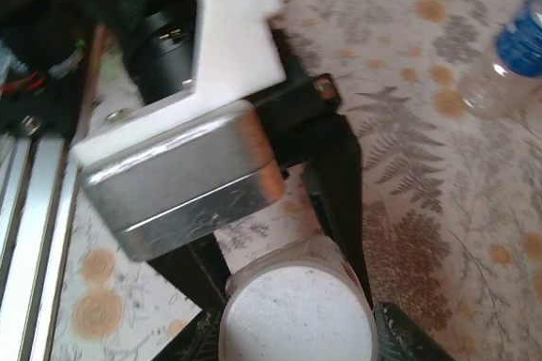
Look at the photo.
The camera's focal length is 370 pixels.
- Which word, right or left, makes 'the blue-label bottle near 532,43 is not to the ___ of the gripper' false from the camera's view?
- Right
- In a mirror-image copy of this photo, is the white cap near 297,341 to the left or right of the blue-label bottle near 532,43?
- Right
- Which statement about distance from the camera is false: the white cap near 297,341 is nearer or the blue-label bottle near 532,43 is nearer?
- The blue-label bottle is nearer
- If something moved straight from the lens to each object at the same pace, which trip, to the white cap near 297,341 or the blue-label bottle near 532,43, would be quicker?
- The white cap
